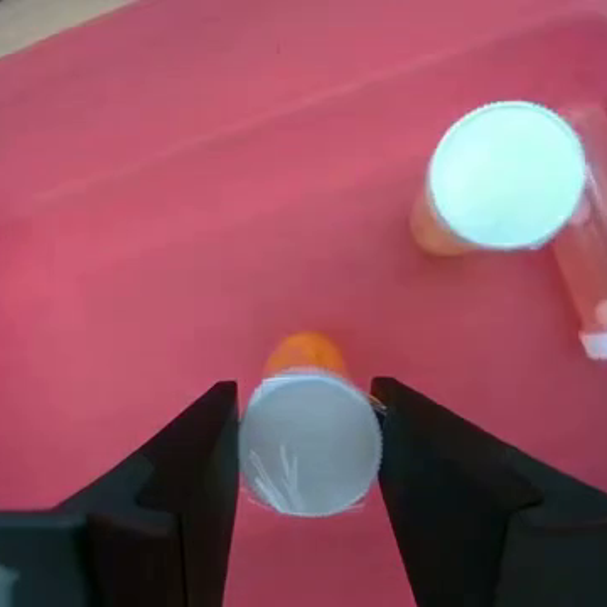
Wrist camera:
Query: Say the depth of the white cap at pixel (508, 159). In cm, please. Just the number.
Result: 9.7
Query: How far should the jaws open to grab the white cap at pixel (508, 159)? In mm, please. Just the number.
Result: 26
